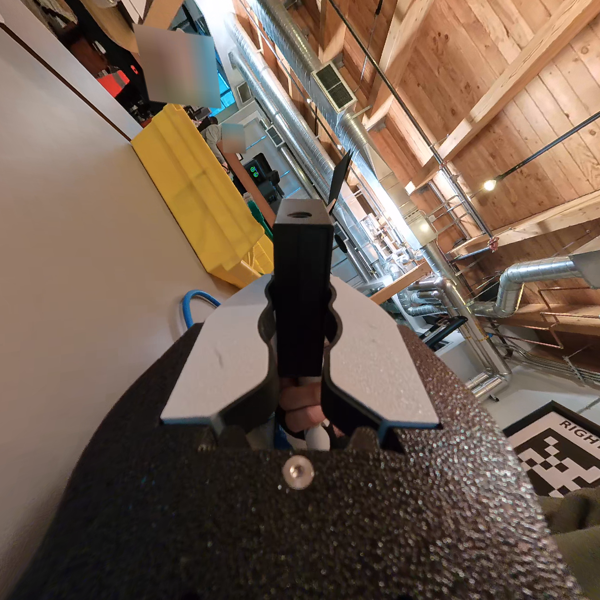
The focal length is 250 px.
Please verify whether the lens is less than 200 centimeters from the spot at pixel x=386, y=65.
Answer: nope
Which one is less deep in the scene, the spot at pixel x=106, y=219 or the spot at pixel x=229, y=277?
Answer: the spot at pixel x=106, y=219
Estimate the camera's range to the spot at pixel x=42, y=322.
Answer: roughly 10.7 centimeters
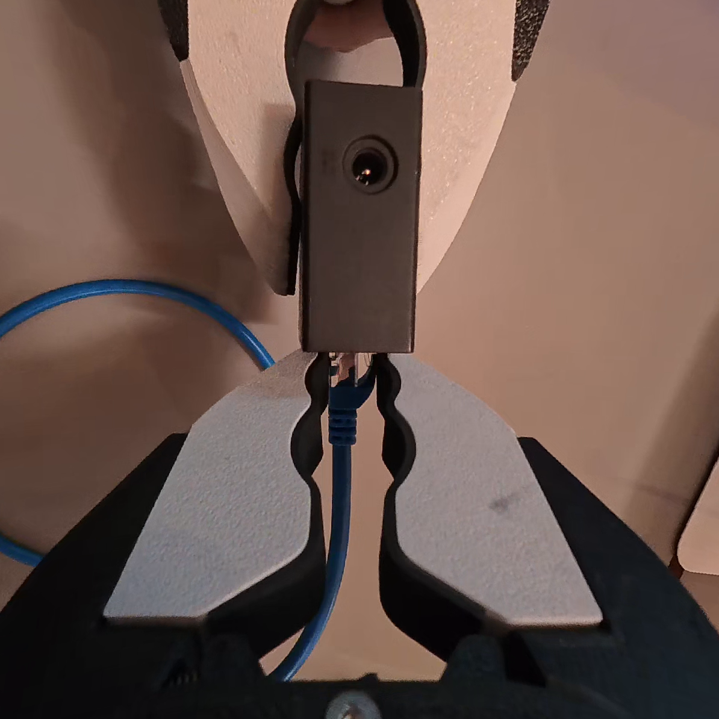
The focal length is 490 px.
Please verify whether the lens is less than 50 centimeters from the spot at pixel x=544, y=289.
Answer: yep
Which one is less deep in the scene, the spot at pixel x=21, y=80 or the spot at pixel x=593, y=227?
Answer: the spot at pixel x=21, y=80
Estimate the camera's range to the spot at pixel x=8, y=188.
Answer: roughly 19.8 centimeters
